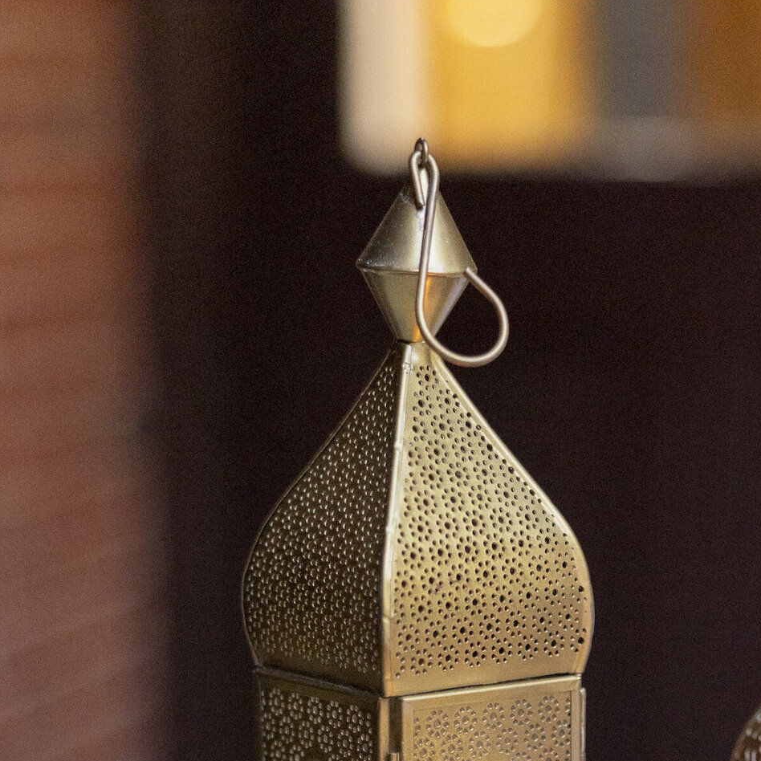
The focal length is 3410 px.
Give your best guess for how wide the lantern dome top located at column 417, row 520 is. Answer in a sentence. A grasp on the lantern dome top located at column 417, row 520 requires a jaw opening of about 8.3 cm.
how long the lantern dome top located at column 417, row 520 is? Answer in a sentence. The object referred to as the lantern dome top located at column 417, row 520 is roughly 14.1 cm long.
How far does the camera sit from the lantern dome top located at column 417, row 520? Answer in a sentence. The lantern dome top located at column 417, row 520 appears at a camera distance of 93.3 cm.
